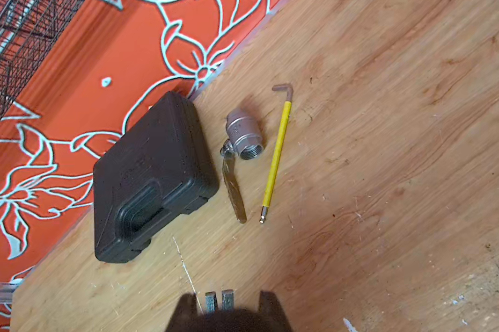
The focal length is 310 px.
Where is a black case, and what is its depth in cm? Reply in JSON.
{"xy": [153, 176], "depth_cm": 48.8}
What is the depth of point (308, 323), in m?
0.34
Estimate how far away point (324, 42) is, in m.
0.45
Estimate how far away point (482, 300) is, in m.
0.26
